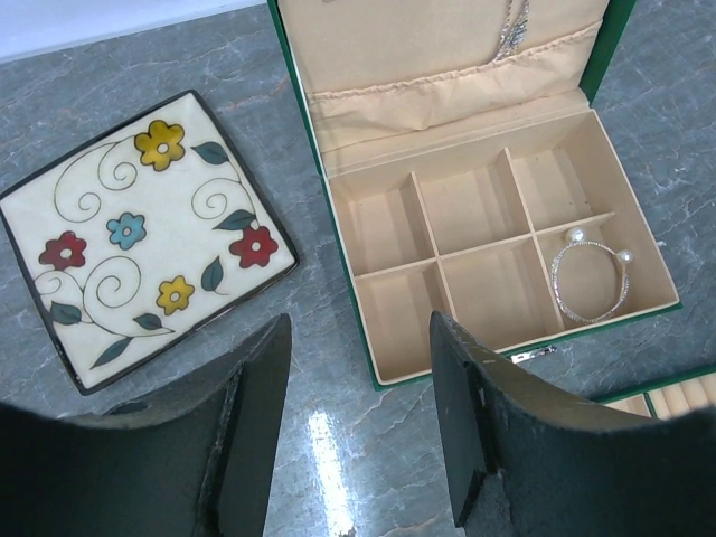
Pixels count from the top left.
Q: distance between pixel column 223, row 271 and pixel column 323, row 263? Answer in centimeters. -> ~8.7 centimeters
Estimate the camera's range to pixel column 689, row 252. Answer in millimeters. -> ~378 millimeters
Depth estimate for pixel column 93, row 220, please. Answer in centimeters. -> ~39.9 centimeters
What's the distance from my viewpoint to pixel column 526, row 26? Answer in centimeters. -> ~29.8 centimeters
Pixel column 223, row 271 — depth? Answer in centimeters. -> ~38.0 centimeters
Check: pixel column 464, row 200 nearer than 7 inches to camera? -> no
